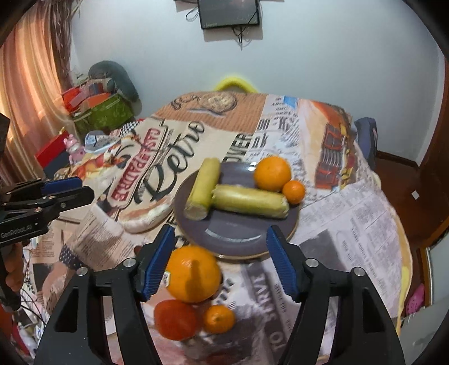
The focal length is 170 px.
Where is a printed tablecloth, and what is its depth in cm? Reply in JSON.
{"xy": [350, 224], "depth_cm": 21.6}
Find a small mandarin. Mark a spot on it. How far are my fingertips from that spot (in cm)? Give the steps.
Where the fingertips would meet: at (220, 233), depth ≈ 12.9 cm
Small mandarin: at (293, 191), depth ≈ 23.7 cm
Forward = object depth − fingertip depth = 23.7 − 12.9 = 10.8 cm
Right of the fingertips ≈ 10.7 cm
Down from the fingertips ≈ -2.8 cm
Straight-line distance = √(forward² + right² + down²) = √(10.8² + 10.7² + (-2.8)²) = 15.5 cm
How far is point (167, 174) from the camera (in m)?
0.34
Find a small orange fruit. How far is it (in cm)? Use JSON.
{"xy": [219, 319], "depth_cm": 13.8}
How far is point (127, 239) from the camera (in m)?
0.24
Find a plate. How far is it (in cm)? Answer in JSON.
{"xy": [238, 239], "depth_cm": 23.0}
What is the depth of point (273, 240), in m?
0.10
